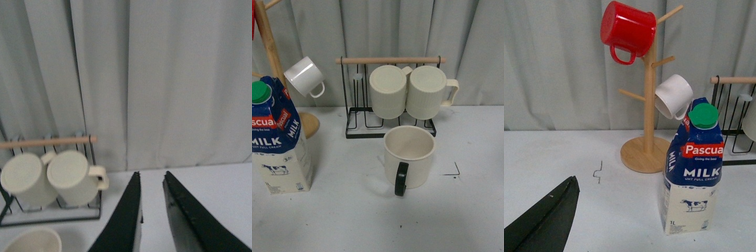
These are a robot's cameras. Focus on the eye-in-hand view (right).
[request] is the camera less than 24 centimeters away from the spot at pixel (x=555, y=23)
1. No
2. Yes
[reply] 1.
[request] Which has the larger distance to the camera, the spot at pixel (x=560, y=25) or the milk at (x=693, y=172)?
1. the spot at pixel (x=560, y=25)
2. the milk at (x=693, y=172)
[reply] 1.
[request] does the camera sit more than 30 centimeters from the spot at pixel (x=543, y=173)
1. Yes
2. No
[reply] 1.
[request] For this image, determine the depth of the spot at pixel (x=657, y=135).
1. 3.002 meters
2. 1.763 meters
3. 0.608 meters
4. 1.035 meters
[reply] 3.
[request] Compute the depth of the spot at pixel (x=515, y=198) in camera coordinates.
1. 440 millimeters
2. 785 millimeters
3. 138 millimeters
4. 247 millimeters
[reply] 1.
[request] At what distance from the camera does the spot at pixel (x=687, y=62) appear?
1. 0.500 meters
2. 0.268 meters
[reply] 1.
